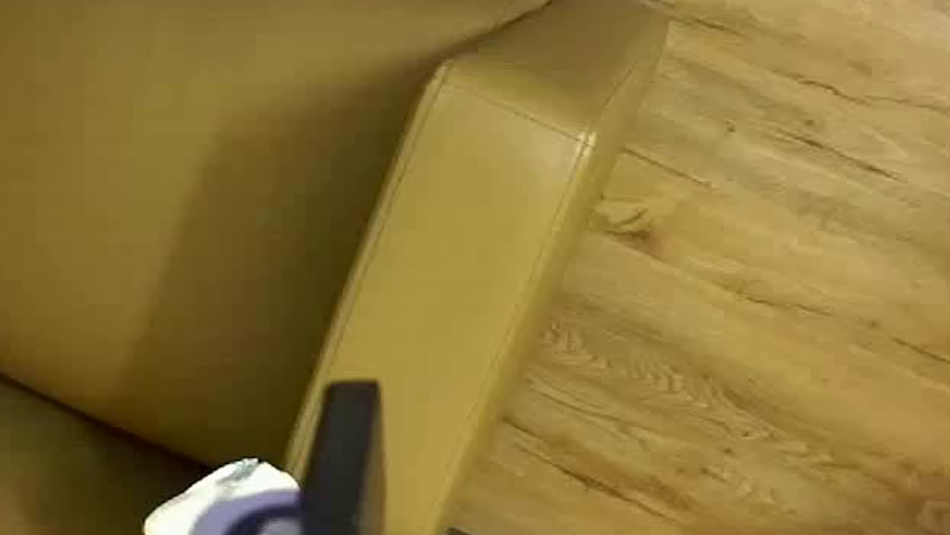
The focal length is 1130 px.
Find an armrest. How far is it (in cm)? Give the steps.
Position in the image: (521, 119)
Edge pixels: (375, 217), (549, 294)
Span in pixels = √((549 − 375)² + (294 − 217)²) = 190 px
Physical span ≈ 11.1 cm
Distance = focal length × physical span ÷ span in pixels = 1130 × 11.1 ÷ 190 = 66.0 cm
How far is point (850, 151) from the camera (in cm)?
125.2
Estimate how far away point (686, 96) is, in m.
1.269
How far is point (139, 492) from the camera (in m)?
1.055
